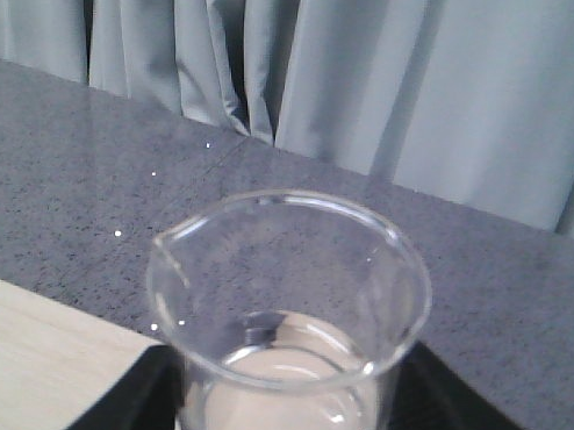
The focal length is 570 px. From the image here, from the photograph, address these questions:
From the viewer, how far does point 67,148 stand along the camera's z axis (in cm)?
51.9

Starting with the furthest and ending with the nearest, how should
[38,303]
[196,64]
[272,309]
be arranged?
[196,64] → [38,303] → [272,309]

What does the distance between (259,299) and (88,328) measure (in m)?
0.20

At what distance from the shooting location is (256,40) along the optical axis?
552 mm

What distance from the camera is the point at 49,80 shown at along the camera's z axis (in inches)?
25.48

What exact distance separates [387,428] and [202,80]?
1.748 feet

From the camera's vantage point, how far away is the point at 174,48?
615 millimetres

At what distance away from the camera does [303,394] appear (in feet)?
0.29

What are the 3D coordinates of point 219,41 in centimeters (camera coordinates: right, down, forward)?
(-6.6, -16.9, 56.0)

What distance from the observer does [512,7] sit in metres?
0.49

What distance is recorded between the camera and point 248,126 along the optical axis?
24.19 inches

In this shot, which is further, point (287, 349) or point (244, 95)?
point (244, 95)

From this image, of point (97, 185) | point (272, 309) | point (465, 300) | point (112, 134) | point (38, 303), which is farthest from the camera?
point (112, 134)

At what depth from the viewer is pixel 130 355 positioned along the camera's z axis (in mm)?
296

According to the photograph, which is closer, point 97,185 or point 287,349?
point 287,349

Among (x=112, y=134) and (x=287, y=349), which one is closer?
(x=287, y=349)

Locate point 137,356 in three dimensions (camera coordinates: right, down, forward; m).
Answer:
(-0.078, 0.074, 0.296)

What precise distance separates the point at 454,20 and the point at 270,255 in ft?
1.56

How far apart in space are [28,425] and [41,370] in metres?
0.03

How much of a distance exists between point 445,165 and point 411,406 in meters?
0.50

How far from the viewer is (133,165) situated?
1.693 feet

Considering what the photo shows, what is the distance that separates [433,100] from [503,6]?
0.10 meters

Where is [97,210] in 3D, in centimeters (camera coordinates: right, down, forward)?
(-14.7, -0.3, 44.3)
